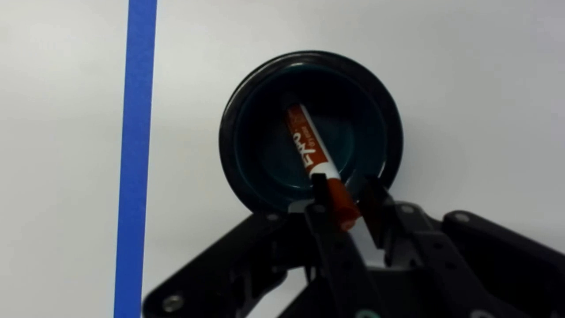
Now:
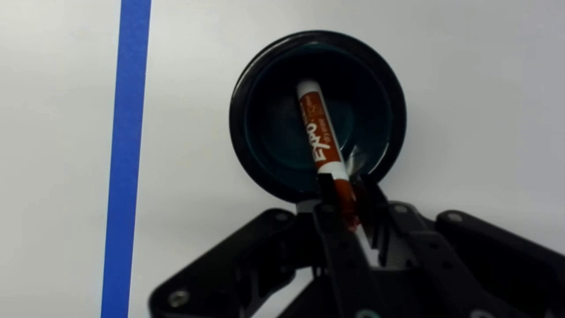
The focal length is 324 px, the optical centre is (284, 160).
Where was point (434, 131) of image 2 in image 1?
[439, 145]
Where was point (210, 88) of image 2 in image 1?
[213, 112]
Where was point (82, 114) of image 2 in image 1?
[92, 142]
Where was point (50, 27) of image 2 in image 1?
[63, 63]
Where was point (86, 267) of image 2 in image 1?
[98, 292]
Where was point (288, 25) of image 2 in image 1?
[286, 48]
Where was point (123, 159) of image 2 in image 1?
[131, 184]
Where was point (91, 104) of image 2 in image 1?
[100, 133]
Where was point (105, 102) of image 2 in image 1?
[114, 130]
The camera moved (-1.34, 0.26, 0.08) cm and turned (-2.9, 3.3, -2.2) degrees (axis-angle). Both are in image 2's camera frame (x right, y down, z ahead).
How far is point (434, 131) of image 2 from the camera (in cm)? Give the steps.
In image 1: (439, 145)
Lens distortion: small
With the camera's turn undone = (439, 145) rotated by (2.9, -3.3, 2.2) degrees = (418, 135)
Shift in x = 418 − 434 = -16 px
Pixels from centre = 418 − 284 = 134 px
Depth = (focal length × move right − pixels from centre × move ahead) ÷ shift = (324 × (-1.34) − 134 × 0.08) ÷ (-16) = (-434.16 − 10.72) ÷ (-16) = -444.88 ÷ (-16) = 27.8 cm
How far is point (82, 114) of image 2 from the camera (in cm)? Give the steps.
In image 1: (92, 142)
Lens distortion: small
With the camera's turn undone = (92, 142) rotated by (2.9, -3.3, 2.2) degrees = (66, 116)
Shift in x = 66 − 82 = -16 px
Pixels from centre = 66 − 284 = -218 px
Depth = (focal length × move right − pixels from centre × move ahead) ÷ shift = (324 × (-1.34) − (-218) × 0.08) ÷ (-16) = (-434.16 − (-17.44)) ÷ (-16) = -416.72 ÷ (-16) = 26.0 cm
